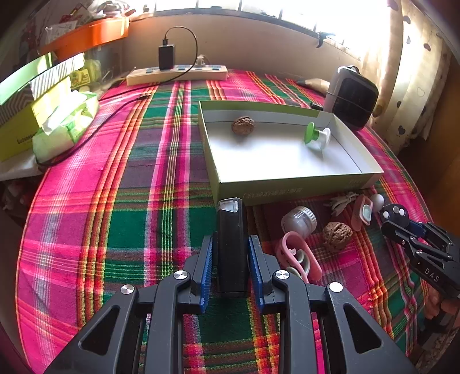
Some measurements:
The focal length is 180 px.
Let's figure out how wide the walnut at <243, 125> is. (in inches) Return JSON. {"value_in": 1}
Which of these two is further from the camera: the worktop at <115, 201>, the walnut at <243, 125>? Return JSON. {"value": "walnut"}
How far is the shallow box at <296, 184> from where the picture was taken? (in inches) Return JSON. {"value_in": 6}
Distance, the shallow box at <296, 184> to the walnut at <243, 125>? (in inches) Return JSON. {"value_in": 4}
